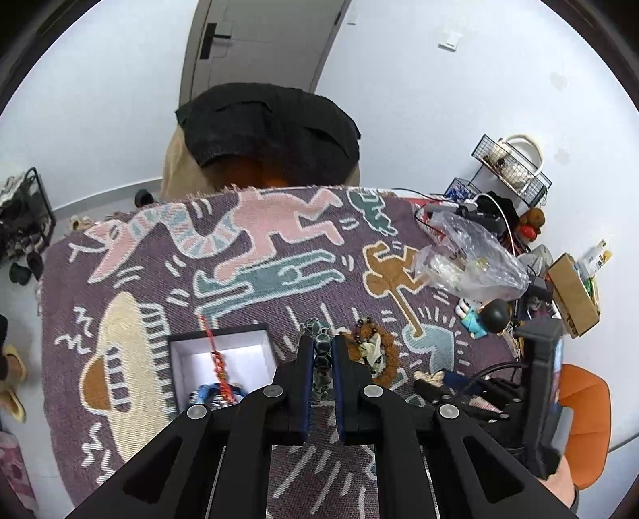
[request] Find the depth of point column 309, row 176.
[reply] 590 mm
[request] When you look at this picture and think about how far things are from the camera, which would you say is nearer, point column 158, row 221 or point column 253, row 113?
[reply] point column 158, row 221
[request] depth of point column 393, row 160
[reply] 1097 mm
